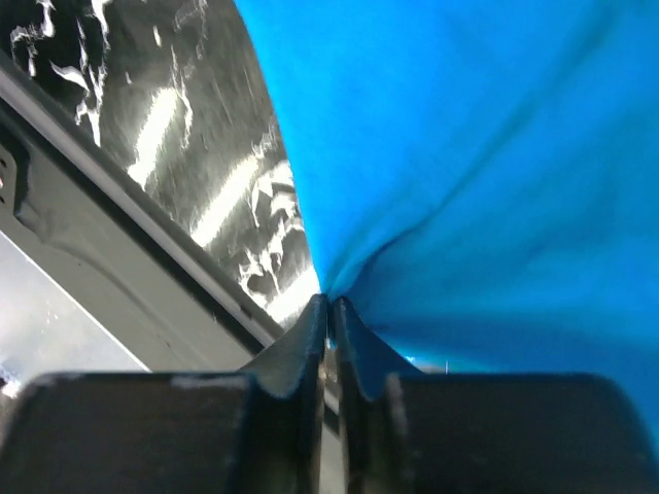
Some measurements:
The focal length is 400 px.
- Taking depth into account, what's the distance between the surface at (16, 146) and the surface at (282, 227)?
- About 190 millimeters.
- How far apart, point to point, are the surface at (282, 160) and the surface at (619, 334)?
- About 144 millimeters.
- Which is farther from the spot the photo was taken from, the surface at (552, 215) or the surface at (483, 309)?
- The surface at (483, 309).
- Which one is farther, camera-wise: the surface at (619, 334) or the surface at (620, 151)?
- The surface at (619, 334).
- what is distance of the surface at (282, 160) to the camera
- About 172 millimeters.
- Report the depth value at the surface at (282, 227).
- About 192 millimeters.
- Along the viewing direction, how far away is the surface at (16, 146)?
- About 248 millimeters.
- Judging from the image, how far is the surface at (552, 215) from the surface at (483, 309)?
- About 46 millimeters.
